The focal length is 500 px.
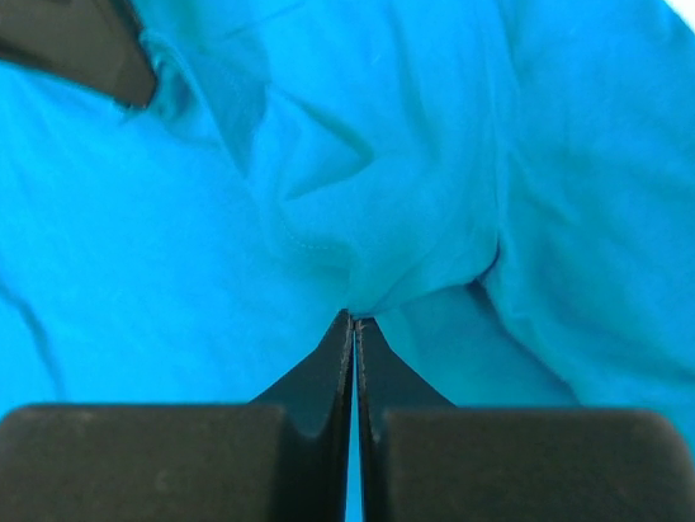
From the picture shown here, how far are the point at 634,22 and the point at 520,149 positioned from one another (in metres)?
0.05

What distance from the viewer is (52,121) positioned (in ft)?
0.77

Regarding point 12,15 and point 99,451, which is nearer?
point 99,451

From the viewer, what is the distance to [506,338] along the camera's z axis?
0.549 ft

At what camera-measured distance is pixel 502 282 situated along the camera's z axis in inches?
5.92

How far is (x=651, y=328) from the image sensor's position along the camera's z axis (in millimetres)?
140

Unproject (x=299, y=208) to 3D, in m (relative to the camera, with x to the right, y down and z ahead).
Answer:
(-0.016, -0.017, 0.168)

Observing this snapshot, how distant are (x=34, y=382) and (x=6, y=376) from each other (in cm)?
1.9

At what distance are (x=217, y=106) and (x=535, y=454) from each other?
0.559 ft

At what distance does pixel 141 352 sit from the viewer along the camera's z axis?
0.22m

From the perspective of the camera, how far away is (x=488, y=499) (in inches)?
1.18

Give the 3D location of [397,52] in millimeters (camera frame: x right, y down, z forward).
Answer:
(17, -70, 167)

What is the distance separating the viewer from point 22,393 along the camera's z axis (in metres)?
0.25

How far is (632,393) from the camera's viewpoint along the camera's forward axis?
141mm

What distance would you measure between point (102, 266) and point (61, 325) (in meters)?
0.04

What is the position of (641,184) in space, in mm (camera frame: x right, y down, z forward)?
(88, -23, 146)

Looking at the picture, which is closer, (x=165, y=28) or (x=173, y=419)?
(x=173, y=419)

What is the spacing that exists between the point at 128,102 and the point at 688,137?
0.17 meters

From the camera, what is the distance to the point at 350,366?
10.4cm

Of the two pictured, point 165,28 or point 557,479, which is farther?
point 165,28

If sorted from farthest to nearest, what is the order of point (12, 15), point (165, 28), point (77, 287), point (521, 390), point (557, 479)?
point (77, 287) → point (165, 28) → point (521, 390) → point (12, 15) → point (557, 479)

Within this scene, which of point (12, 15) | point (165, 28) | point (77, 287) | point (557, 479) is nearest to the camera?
point (557, 479)

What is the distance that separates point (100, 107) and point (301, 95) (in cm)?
10.2
